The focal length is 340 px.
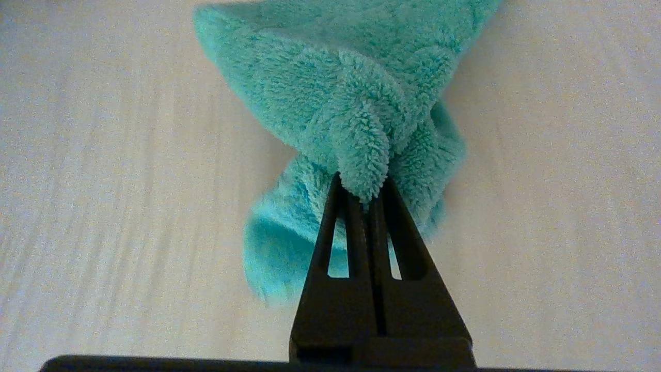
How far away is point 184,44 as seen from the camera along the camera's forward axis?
0.218m

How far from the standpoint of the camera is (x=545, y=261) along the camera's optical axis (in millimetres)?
138

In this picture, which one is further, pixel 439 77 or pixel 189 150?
pixel 189 150

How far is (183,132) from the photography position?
0.196 m

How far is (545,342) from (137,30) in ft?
0.976

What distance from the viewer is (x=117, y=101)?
0.708ft

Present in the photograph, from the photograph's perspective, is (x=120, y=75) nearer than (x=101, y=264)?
No

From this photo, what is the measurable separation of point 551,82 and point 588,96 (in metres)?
0.017

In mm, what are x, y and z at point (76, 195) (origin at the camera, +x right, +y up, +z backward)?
(-153, -2, -199)

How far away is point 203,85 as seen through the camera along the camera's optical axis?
0.204 metres

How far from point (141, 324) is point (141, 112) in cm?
12.6

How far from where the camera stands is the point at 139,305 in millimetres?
169

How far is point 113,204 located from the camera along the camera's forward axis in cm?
19.1

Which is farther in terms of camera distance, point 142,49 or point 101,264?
point 142,49

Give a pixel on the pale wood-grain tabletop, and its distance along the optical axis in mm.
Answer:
(104, 181), 198 mm

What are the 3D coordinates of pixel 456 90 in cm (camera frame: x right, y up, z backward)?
(6.3, 5.1, -17.0)

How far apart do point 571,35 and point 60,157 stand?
0.302 meters

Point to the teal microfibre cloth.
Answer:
(341, 98)

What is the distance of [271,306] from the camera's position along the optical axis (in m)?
0.155
